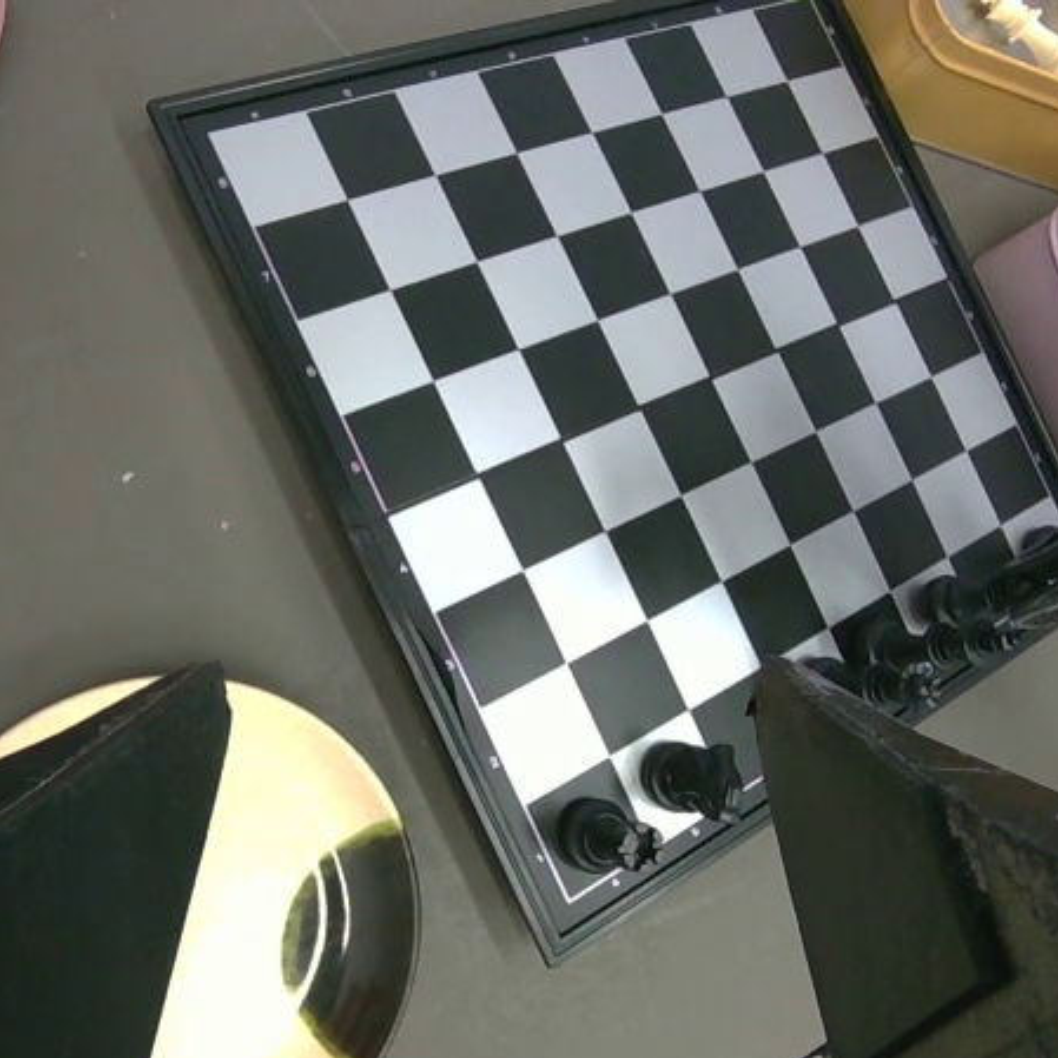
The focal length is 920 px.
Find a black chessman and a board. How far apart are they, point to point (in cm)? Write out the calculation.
Black chessman: at (602, 837), depth ≈ 29.8 cm
Board: at (606, 293), depth ≈ 35.0 cm
Gap in the image plane ≈ 19.2 cm
Depth gap = 35.0 - 29.8 = 5.2 cm
Straight-line distance = sqrt(gap in the image plane^2 + depth gap^2) = sqrt(19.2^2 + 5.2^2) = 19.9 cm
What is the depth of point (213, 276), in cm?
32.2
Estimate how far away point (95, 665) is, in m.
0.29
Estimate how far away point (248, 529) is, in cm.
31.2
